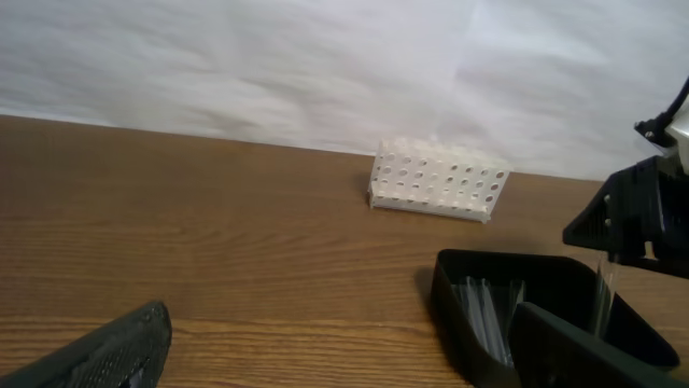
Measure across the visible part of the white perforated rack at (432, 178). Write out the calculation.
True span ≈ 9.9 cm
Edges: (435, 213), (445, 145)
Apparent span = √((445 - 435)² + (213 - 145)²) = 69 px
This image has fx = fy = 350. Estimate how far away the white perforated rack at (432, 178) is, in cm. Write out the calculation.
Depth = focal length × true span / apparent span = 350 × 9.9 / 69 = 50.2 cm
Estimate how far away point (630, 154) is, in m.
0.730
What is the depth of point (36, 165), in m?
0.453
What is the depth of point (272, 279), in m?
0.351
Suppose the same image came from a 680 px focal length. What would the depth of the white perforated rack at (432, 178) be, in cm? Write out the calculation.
Depth = focal length × true span / apparent span = 680 × 9.9 / 69 = 97.6 cm
